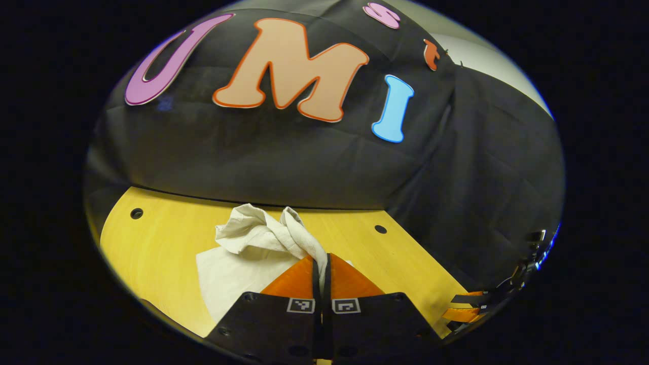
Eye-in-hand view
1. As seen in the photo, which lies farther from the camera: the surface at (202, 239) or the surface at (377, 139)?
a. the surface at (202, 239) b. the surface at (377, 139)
b. the surface at (377, 139)
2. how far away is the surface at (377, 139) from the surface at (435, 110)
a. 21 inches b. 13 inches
b. 13 inches
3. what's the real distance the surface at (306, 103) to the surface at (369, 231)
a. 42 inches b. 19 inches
b. 19 inches
